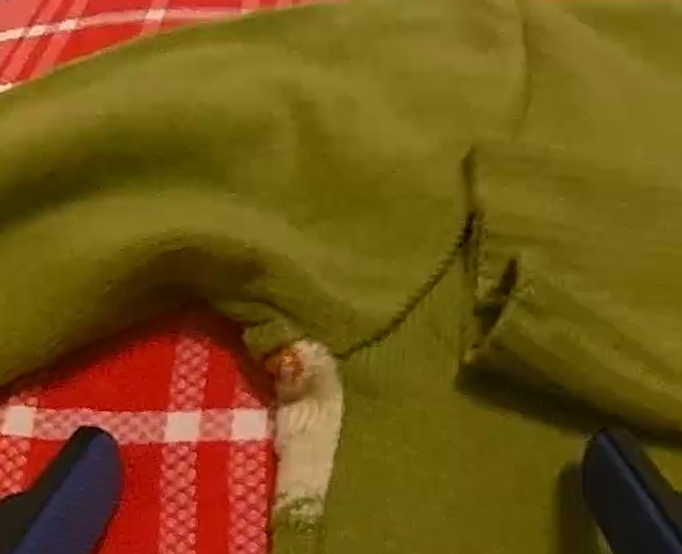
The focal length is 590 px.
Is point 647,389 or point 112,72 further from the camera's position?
point 112,72

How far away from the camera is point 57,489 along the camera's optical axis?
86 mm

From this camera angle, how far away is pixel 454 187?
0.152m

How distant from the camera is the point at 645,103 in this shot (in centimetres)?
18.0

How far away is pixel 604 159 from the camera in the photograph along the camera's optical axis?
0.151 m

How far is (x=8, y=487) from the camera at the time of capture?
0.105 meters

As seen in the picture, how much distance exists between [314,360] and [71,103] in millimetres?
101

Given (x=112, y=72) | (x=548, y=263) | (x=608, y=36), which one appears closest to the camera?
(x=548, y=263)

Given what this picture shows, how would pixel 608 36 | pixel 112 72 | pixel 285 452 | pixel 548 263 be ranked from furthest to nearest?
pixel 608 36, pixel 112 72, pixel 548 263, pixel 285 452

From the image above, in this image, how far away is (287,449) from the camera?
0.368 ft

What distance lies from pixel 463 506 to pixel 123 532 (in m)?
0.067

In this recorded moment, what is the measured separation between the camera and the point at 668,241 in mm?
138

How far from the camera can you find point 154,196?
0.143 meters

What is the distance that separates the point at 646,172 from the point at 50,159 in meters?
0.163

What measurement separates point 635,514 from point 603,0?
0.218 meters

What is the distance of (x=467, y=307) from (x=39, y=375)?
99 millimetres

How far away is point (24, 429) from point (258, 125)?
0.100 m

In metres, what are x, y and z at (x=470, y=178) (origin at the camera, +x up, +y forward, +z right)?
(0.026, 0.153, 0.035)

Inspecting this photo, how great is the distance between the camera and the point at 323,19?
20.4 cm

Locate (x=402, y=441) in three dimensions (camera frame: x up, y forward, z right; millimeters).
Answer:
(-32, 112, 12)

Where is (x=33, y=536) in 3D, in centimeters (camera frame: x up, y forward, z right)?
(-4.1, 7.6, -4.8)

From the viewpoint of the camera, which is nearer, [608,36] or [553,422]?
[553,422]

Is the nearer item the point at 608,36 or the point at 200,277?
the point at 200,277
